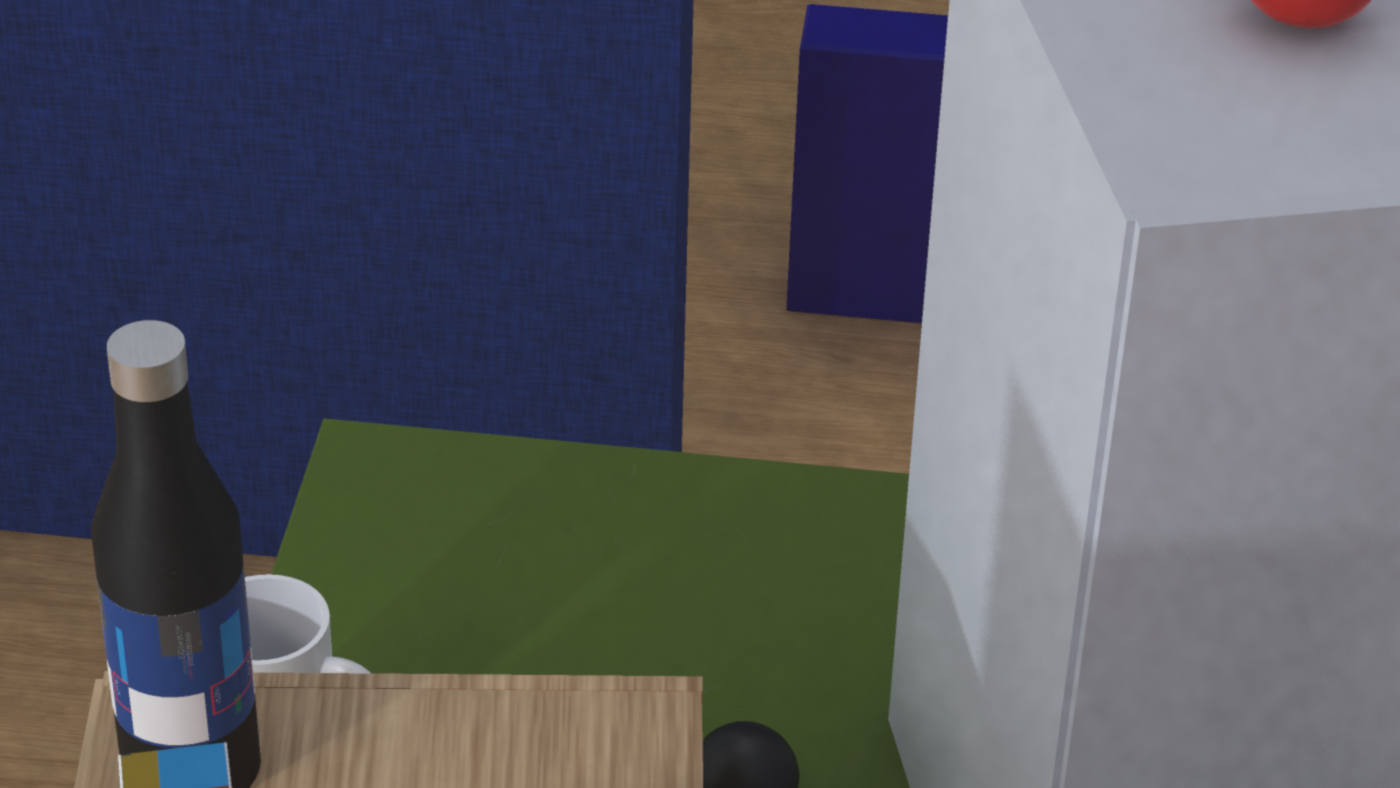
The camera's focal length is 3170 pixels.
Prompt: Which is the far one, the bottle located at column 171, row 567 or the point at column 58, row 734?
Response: the point at column 58, row 734

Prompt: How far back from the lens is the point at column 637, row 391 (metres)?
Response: 2.98 metres

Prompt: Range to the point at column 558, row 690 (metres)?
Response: 1.42 metres

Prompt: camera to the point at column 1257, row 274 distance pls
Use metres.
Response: 1.20 metres

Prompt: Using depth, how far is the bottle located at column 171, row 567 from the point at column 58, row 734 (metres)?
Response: 1.77 metres

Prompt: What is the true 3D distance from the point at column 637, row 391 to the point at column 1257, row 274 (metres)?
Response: 1.80 metres

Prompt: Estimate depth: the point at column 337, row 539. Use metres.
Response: 1.80 metres

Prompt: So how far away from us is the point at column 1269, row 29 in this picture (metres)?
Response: 1.29 metres

